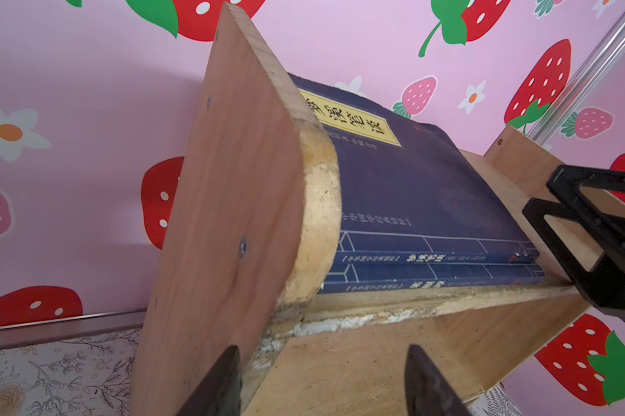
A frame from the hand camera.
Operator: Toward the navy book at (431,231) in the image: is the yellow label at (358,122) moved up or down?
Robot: down
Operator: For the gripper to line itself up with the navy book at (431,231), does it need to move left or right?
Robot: right
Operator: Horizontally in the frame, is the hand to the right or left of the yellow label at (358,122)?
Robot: left
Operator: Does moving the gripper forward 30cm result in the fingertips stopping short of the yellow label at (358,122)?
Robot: no
